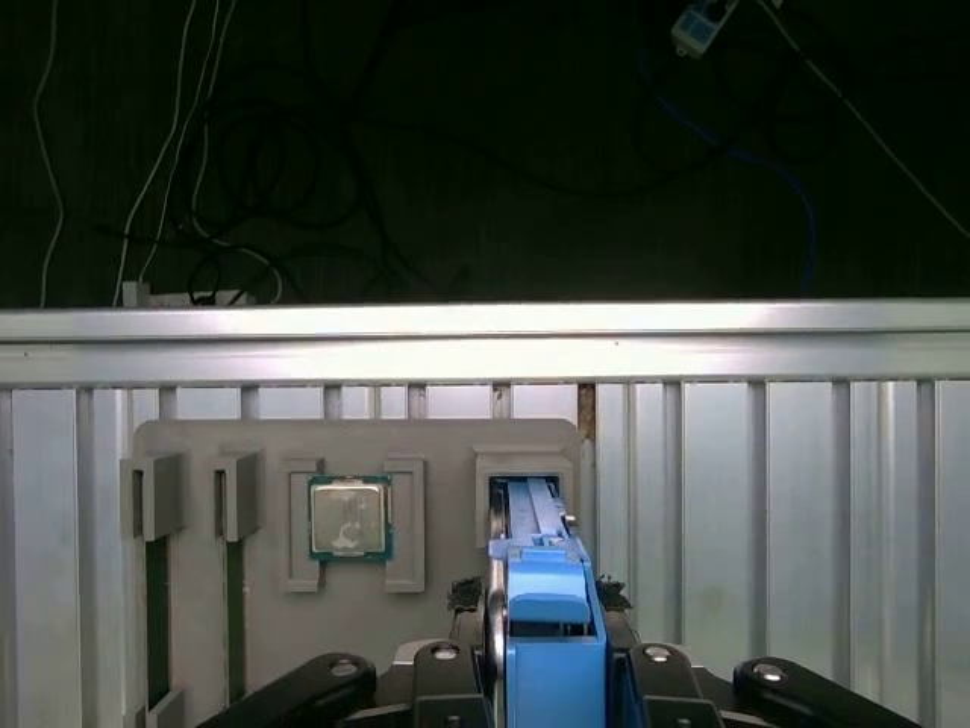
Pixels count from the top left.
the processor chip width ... 3 cm
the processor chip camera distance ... 26 cm
